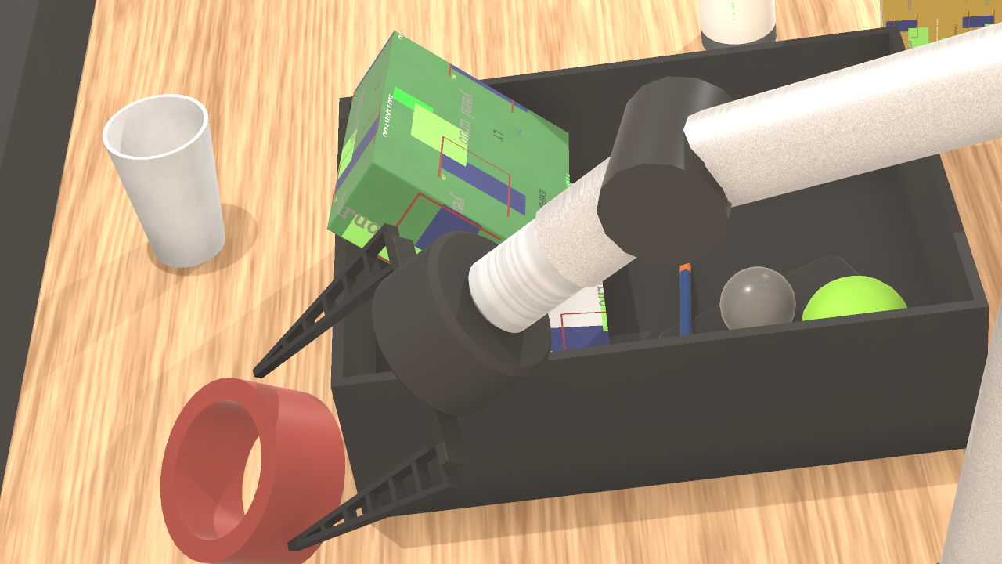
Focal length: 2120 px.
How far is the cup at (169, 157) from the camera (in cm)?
157.8
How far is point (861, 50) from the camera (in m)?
1.499
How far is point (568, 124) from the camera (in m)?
1.532
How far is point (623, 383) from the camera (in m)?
1.298
